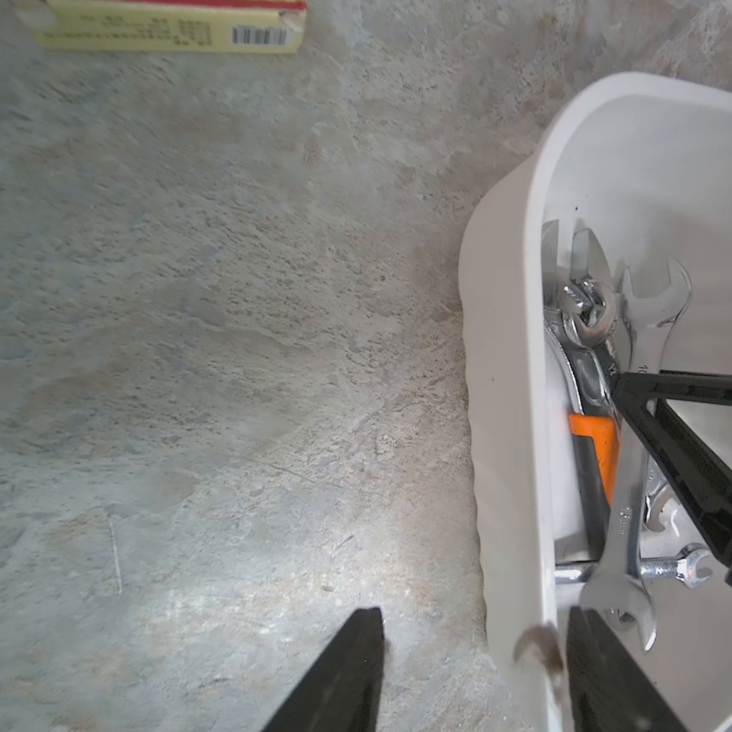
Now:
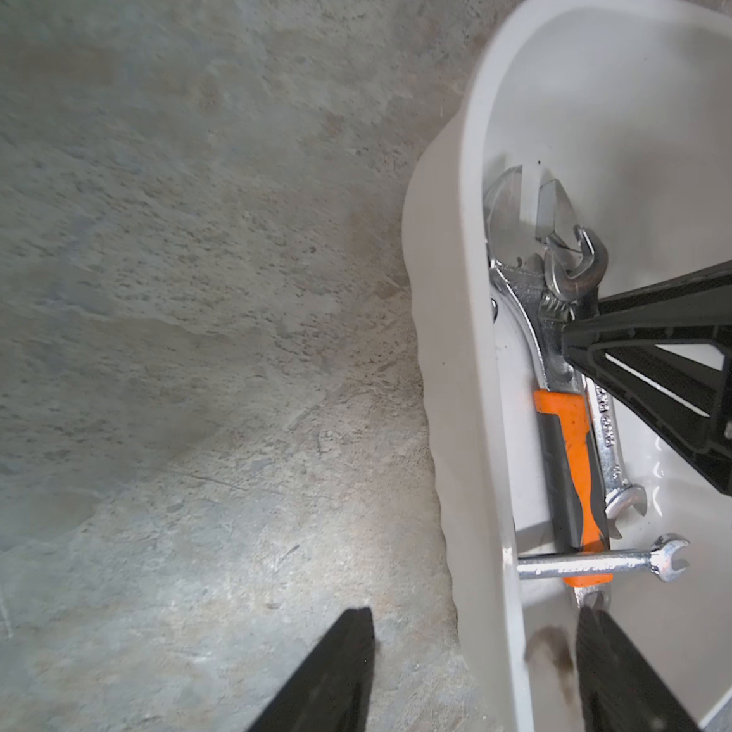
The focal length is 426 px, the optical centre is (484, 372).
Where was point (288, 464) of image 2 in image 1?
[349, 462]
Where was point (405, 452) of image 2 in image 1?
[448, 459]
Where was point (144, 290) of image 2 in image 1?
[249, 307]
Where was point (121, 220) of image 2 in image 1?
[236, 249]
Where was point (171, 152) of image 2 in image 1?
[279, 195]
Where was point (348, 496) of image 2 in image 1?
[397, 494]
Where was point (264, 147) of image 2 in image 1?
[350, 193]
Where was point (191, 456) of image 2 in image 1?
[272, 449]
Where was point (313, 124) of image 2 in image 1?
[390, 174]
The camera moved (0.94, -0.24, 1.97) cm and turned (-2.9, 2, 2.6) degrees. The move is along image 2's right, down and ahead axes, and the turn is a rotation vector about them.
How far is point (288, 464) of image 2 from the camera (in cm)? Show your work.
Same point in image 1: (349, 462)
Lens distortion: small
Corrected for the turn = (349, 462) rotated by (2.9, -2, -2.6) degrees = (338, 447)
Disparity in x = 338 - 288 = 50 px
Pixels from centre = 338 - 484 = -146 px
Depth = (focal length * move right - pixels from centre * move ahead) / disparity = (426 * 0.94 - (-146) * 1.97) / 50 = (400.44 - (-287.62)) / 50 = 688.06 / 50 = 13.8 cm
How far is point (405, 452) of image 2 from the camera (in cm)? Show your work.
Same point in image 1: (448, 459)
Lens distortion: small
Corrected for the turn = (448, 459) rotated by (2.9, -2, -2.6) degrees = (437, 439)
Disparity in x = 437 - 405 = 32 px
Pixels from centre = 437 - 484 = -47 px
Depth = (focal length * move right - pixels from centre * move ahead) / disparity = (426 * 0.94 - (-47) * 1.97) / 32 = (400.44 - (-92.59)) / 32 = 493.03 / 32 = 15.4 cm
